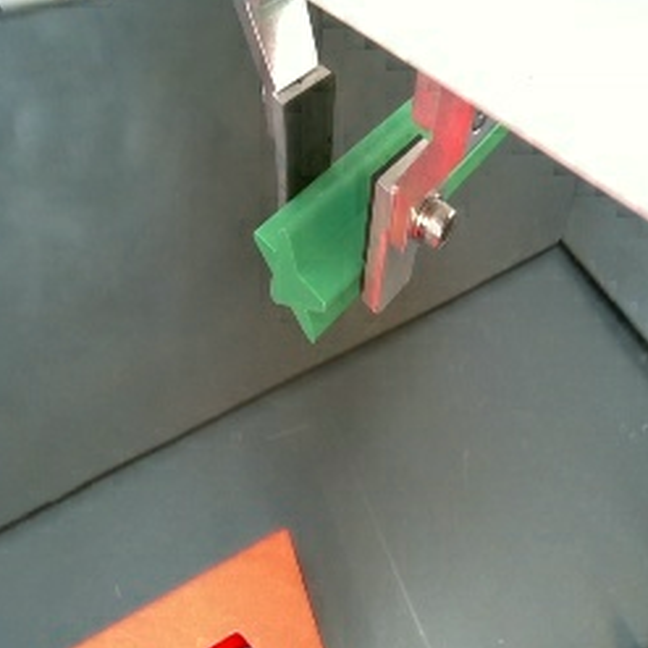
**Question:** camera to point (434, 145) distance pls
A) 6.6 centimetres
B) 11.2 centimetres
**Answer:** B

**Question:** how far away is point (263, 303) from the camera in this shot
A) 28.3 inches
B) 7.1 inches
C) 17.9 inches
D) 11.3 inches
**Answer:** D

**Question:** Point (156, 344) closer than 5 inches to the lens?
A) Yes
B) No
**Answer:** B

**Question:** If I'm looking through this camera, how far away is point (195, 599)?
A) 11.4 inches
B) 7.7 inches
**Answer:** B

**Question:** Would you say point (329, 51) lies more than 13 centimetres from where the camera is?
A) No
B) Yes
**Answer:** B

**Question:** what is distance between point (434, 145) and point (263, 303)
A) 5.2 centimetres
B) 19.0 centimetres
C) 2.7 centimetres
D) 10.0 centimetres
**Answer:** B

